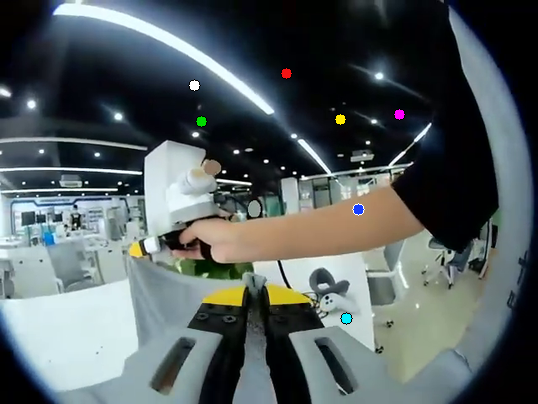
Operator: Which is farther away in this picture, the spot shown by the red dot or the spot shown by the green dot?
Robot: The spot shown by the green dot.
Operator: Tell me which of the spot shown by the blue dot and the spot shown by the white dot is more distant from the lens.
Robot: The spot shown by the white dot.
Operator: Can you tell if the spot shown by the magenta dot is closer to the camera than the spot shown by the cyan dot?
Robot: No.
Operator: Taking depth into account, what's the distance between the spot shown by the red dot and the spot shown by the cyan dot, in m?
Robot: 2.88 m.
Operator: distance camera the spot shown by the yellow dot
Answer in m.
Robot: 3.47 m.
